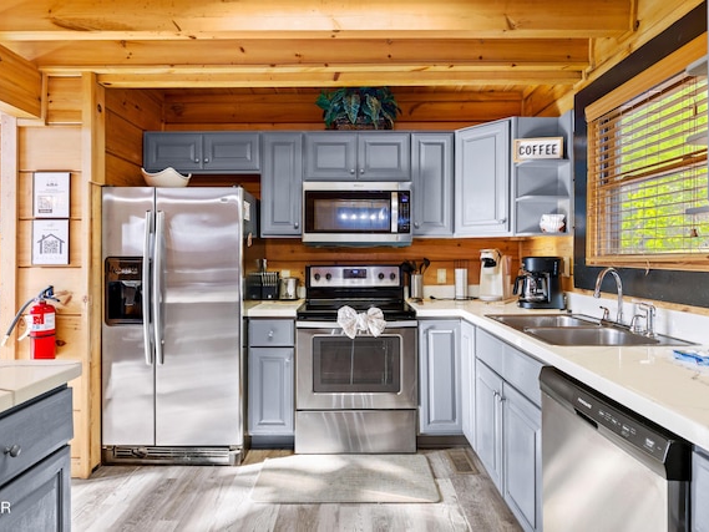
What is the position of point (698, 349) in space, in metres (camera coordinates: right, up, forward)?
(1.20, -0.29, 1.50)

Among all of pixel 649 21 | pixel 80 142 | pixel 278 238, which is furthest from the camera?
pixel 278 238

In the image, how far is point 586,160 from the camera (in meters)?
2.41

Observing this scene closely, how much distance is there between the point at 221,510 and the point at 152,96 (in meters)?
2.87

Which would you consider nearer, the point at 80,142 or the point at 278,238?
the point at 80,142

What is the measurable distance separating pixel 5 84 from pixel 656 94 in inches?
126

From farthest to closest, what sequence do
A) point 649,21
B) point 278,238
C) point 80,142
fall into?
point 278,238
point 80,142
point 649,21

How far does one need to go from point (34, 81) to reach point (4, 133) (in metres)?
0.36

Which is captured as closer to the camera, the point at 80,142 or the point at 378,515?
the point at 378,515

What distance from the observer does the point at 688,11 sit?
5.49 feet

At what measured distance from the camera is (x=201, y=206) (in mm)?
2563

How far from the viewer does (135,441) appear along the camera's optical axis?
2.58 m

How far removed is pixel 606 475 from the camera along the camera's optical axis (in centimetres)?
118

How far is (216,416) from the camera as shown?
261cm

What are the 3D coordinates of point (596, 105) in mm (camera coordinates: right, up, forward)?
(1289, 857, 2283)

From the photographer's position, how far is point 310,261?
11.0 ft

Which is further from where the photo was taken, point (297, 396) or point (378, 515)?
point (297, 396)

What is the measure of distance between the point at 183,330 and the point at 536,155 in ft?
7.76

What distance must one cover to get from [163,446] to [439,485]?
1645 millimetres

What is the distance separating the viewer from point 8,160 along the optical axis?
8.23 feet

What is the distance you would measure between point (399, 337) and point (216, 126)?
7.28ft

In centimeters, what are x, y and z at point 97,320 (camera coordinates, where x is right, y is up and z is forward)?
(-154, -33, 257)

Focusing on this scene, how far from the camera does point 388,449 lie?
2688 millimetres
